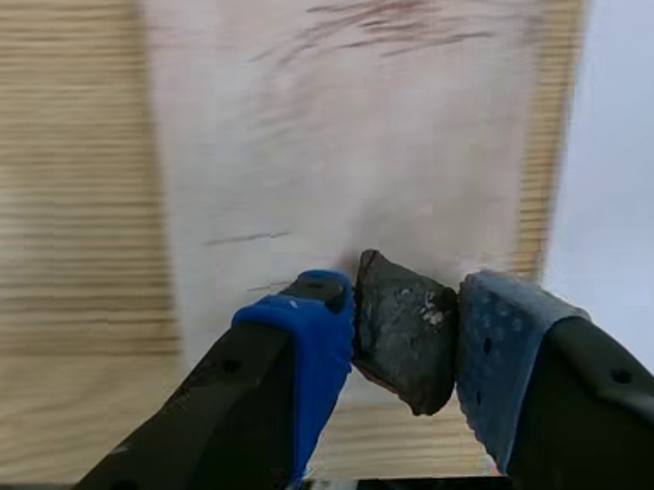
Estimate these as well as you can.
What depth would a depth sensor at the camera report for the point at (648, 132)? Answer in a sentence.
The distance between the camera and the point at (648, 132) comes out to 0.126 m.
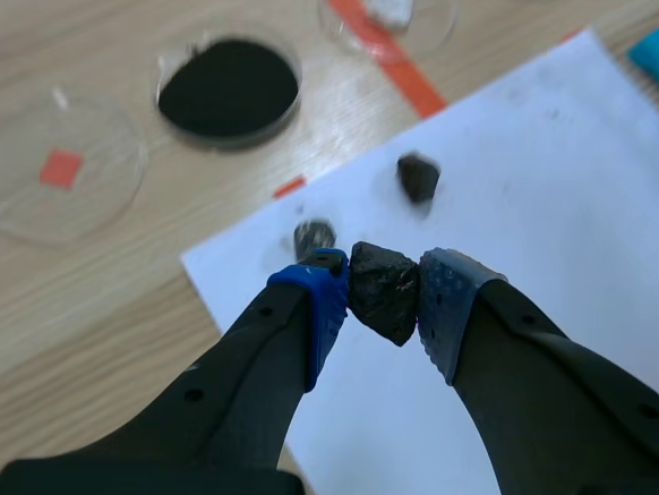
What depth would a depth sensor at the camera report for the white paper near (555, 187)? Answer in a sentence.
The distance between the camera and the white paper near (555, 187) comes out to 0.256 m.
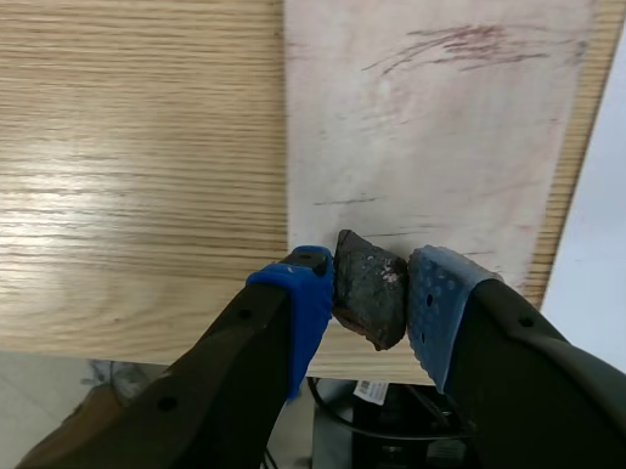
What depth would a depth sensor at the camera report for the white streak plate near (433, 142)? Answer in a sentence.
The distance between the camera and the white streak plate near (433, 142) comes out to 0.109 m.
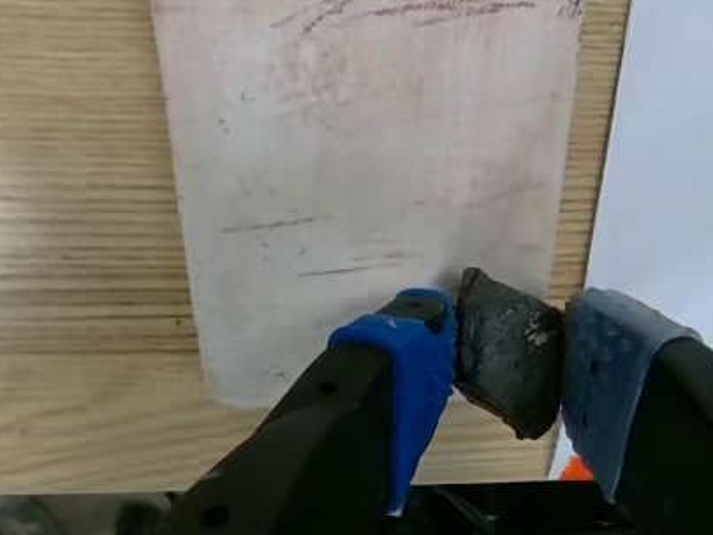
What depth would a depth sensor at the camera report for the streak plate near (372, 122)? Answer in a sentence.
The distance between the camera and the streak plate near (372, 122) comes out to 0.108 m.
